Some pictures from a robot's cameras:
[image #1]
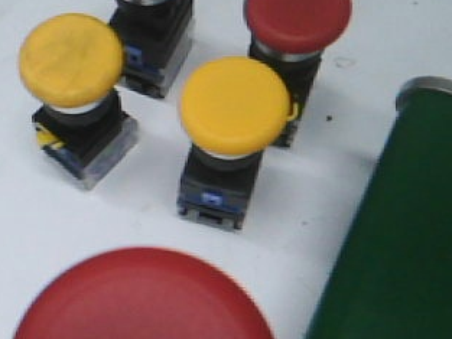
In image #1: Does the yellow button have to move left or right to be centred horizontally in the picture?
Right
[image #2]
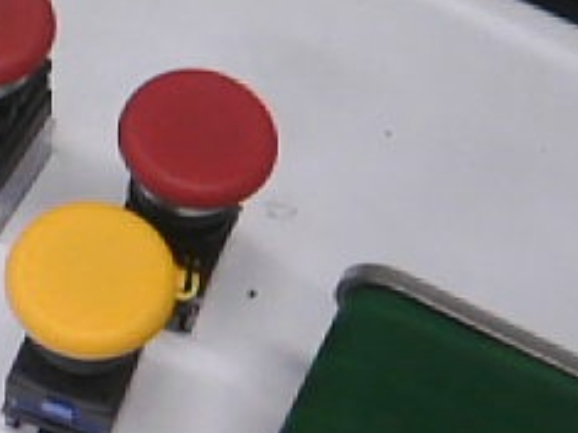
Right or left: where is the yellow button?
Left
